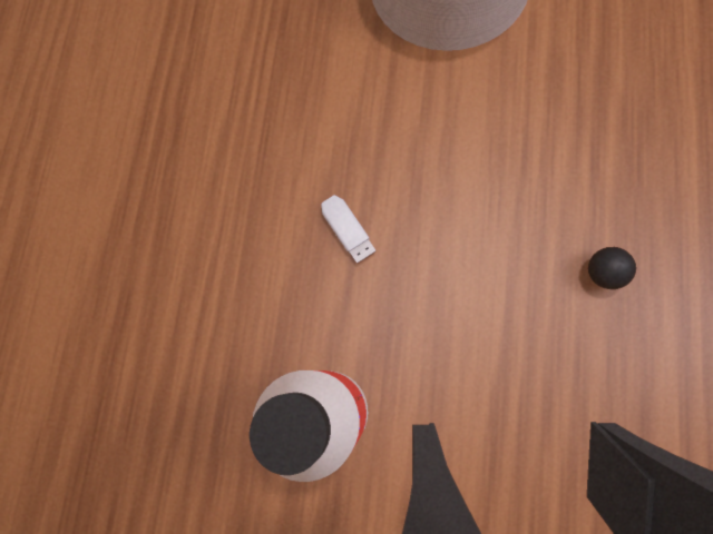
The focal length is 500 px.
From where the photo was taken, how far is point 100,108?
355 millimetres

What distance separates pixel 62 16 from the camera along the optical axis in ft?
1.23

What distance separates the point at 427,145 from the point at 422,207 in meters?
0.04

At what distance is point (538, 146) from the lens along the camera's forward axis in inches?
12.64

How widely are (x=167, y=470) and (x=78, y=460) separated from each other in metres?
0.06

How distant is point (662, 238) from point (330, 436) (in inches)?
9.36

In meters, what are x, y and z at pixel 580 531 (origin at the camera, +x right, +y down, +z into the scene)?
(0.123, 0.146, 0.273)

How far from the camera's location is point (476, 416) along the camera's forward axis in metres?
0.29

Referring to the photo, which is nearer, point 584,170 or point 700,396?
point 700,396

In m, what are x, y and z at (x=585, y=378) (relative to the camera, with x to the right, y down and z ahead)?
(0.133, 0.065, 0.289)

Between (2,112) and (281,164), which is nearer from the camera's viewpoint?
(281,164)

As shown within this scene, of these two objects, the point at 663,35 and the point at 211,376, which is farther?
the point at 663,35

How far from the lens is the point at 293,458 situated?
0.615ft

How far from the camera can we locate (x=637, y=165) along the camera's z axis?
31.3cm

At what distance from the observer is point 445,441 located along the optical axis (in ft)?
0.95

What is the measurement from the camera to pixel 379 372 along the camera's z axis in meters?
0.30

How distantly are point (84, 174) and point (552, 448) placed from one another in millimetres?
351

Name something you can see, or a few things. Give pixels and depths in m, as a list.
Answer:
- ball (612, 268): 0.277 m
- bottle (308, 424): 0.190 m
- plug (348, 228): 0.312 m
